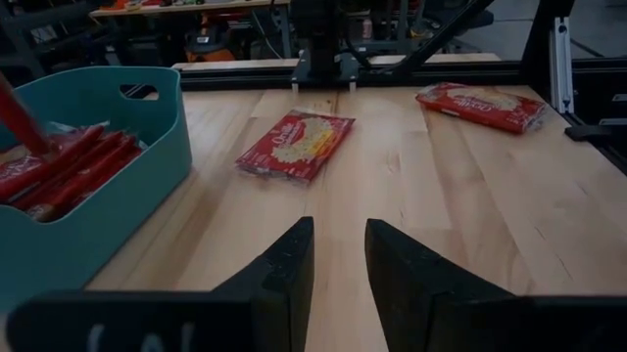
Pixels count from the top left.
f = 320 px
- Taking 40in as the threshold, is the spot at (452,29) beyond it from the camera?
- no
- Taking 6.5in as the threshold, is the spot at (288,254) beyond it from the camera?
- no
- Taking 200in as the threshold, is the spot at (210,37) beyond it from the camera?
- no
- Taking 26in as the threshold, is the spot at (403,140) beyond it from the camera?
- no
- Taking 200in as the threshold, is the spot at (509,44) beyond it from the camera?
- no
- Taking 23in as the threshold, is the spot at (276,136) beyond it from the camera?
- no
